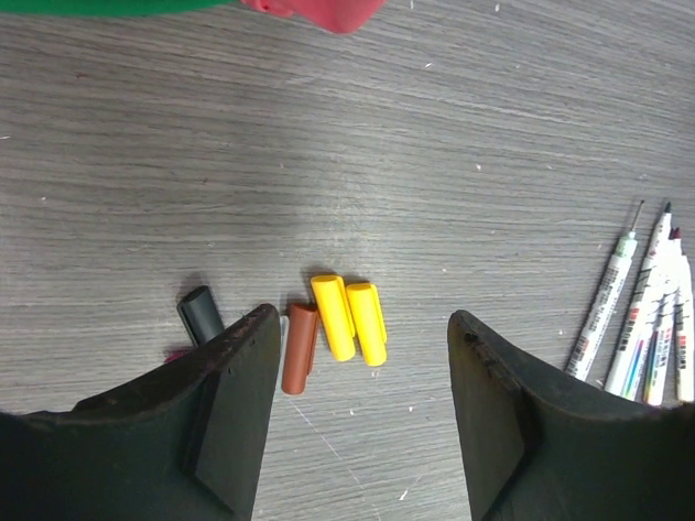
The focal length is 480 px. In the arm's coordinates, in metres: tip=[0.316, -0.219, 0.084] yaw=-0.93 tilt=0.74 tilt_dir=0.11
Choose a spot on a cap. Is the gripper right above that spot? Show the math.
Cap: pixel (326, 283)
Going straight down, the gripper lands at: (300, 266)
Gap right in the picture ≈ 0.008 m
Gap up in the picture ≈ -0.006 m
Picture right, in the arm's axes = (cos(yaw), sin(yaw)) = (cos(-0.93), sin(-0.93)) = (0.598, -0.802)
Picture up, in the arm's axes = (-sin(yaw), cos(yaw)) = (0.802, 0.598)
Move = gap right * picture right + gap up * picture up = 0.008 * (0.598, -0.802) + (-0.006) * (0.802, 0.598) = (0.000, -0.010) m
Goal = tip + move = (0.316, -0.219) + (0.000, -0.010) = (0.316, -0.229) m
Distance to move = sqrt(0.000^2 + (-0.010)^2) = 0.010 m
Lined up (within 0.02 m)? 0.010 < 0.02, so yes
